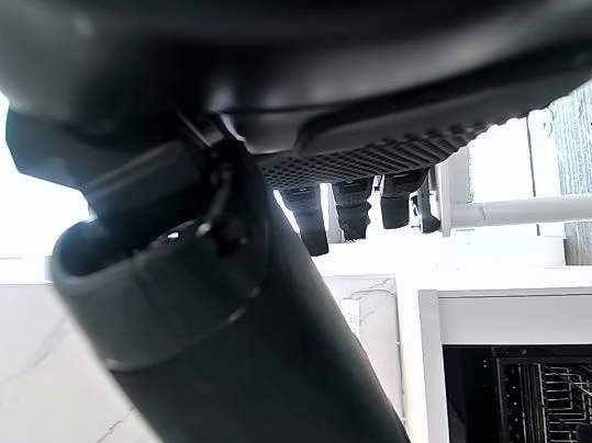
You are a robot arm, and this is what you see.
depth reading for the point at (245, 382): 0.06 m
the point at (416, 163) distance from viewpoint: 0.10 m
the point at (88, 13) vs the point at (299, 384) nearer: The point at (88, 13)
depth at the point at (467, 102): 0.07 m
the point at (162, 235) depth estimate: 0.06 m
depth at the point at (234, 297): 0.06 m
